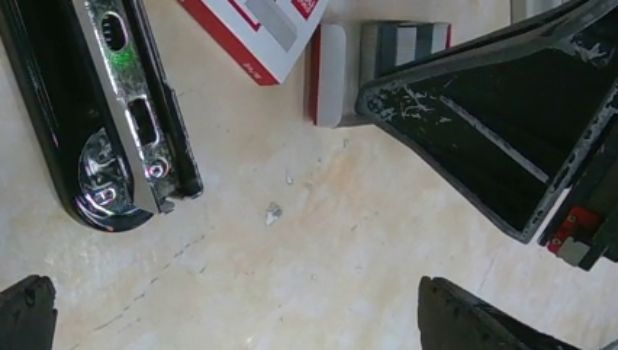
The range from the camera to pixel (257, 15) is 20.3 cm.
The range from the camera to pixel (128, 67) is 15.8 cm.
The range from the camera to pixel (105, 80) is 15.6 cm.
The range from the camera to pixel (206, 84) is 20.9 cm.
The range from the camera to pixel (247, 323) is 24.1 cm.
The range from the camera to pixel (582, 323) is 47.2 cm.
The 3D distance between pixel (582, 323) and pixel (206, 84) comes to 37.6 cm.
